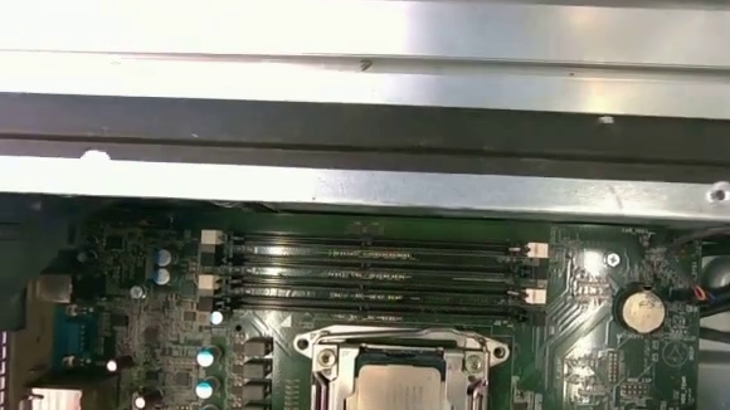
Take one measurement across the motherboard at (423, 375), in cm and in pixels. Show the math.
Real size: about 31.0 cm
Endpoints: (46, 371), (695, 379)
Size in pixels = sqrt((695 - 46)^2 + (379 - 371)^2) = 649 px
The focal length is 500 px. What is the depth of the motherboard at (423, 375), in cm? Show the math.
Depth = focal length * real size / size in pixels = 500 * 31.0 / 649 = 23.9 cm
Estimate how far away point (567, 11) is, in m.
0.269
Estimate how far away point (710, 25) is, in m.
0.267
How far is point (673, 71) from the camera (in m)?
0.270
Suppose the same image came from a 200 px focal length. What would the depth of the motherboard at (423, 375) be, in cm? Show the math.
Depth = focal length * real size / size in pixels = 200 * 31.0 / 649 = 9.6 cm
